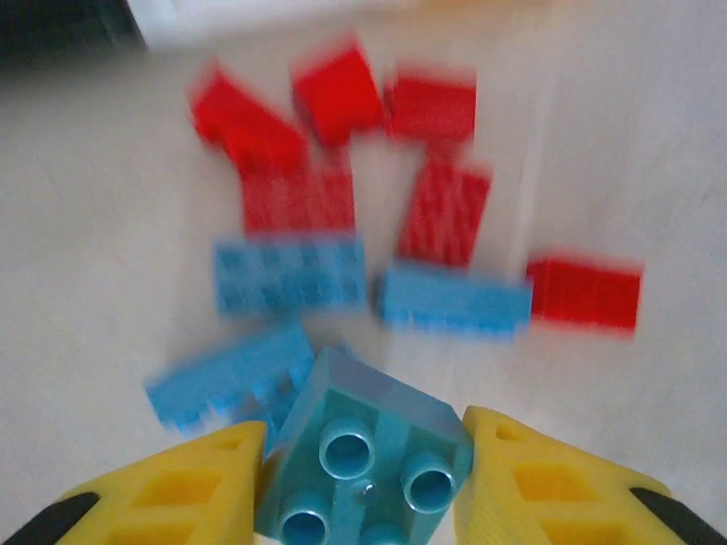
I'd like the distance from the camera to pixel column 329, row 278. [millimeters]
189
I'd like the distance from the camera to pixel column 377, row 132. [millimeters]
213
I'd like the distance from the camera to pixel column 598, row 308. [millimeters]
202
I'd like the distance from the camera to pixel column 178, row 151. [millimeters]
203
